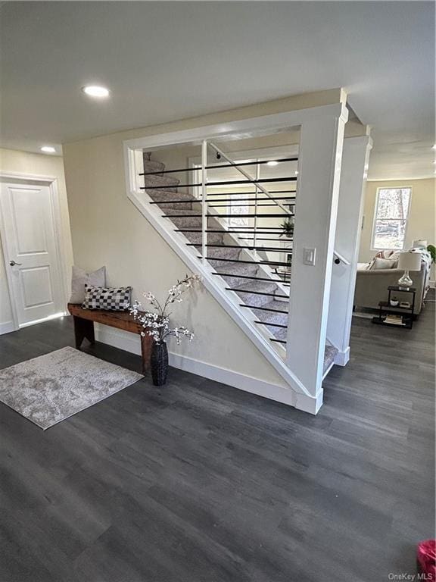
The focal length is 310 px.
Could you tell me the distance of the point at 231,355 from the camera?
2.84 meters

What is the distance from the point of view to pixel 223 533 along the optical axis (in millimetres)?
1527

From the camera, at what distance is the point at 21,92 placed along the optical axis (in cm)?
209

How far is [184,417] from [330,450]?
109cm

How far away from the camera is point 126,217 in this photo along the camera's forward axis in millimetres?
3295

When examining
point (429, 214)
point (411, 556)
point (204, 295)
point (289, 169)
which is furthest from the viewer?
point (429, 214)

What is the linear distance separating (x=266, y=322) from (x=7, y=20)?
8.10 feet

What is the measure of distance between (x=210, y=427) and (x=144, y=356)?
1093mm

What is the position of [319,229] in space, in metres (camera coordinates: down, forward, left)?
(-0.43, 2.18, -0.72)

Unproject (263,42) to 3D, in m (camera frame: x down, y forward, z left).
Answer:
(-1.17, 1.45, -0.22)

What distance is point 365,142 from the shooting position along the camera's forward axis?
2.89 m

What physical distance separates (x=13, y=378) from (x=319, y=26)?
353 cm

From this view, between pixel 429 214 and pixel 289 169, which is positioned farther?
pixel 429 214

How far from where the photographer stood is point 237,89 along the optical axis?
2006mm

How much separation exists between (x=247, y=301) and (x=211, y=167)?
1258 millimetres

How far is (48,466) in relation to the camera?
1.94 metres

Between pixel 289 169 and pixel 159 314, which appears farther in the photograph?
pixel 289 169

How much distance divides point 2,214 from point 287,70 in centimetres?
389

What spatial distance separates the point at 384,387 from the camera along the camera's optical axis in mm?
2883

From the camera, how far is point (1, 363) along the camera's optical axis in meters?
3.32

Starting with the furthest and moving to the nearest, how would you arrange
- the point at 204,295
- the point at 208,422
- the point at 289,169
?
the point at 289,169 → the point at 204,295 → the point at 208,422

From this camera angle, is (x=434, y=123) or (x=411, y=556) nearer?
(x=411, y=556)

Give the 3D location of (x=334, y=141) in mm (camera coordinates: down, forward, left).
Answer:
(-994, 2039, -778)
